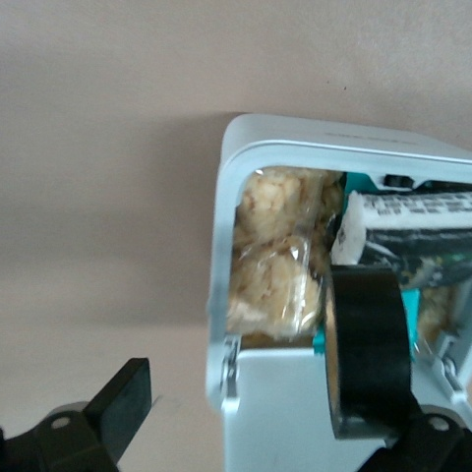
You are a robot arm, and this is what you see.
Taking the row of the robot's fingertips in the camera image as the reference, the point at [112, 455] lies below it.
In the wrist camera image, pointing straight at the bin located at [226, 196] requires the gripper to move up.
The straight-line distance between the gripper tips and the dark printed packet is 10.0 centimeters.
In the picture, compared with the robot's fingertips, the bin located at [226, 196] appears higher.
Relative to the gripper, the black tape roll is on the right.
